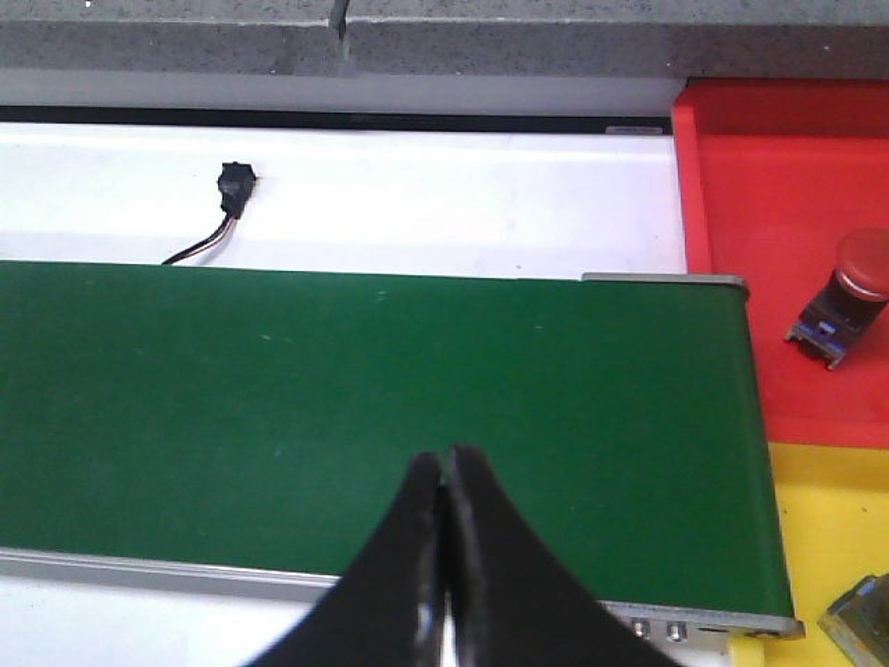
Q: The small black connector at pixel (x=236, y=181) — real length?
A: It measures roughly 0.036m.
Q: Find the distance between the smooth green conveyor belt at pixel (x=199, y=416) and the red tray at pixel (x=782, y=159).
A: Roughly 0.389m in a straight line.
